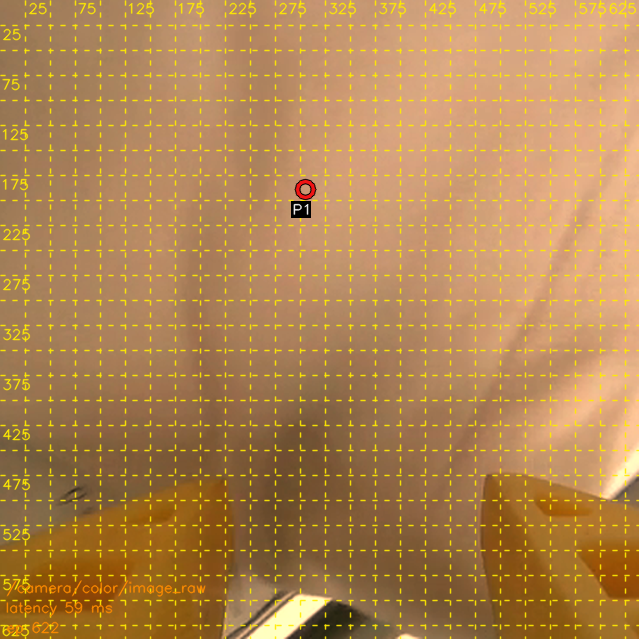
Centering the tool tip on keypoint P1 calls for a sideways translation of 9 millimetres left.
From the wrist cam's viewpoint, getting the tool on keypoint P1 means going up.
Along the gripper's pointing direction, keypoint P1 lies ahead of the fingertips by 41 millimetres.
